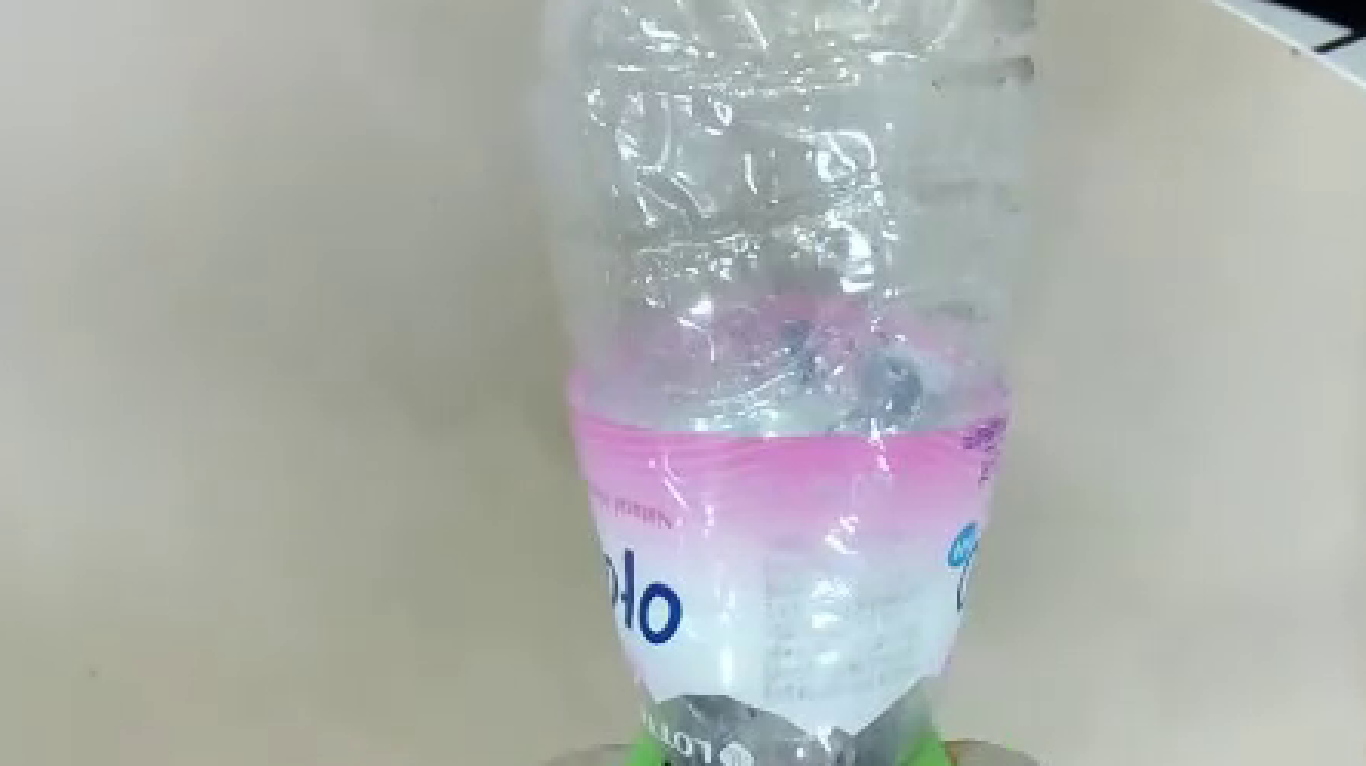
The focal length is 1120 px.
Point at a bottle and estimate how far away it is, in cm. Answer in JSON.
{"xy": [789, 121], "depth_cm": 9.8}
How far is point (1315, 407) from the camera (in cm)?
17.3
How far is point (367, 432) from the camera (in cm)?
15.9
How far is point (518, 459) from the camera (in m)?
0.16
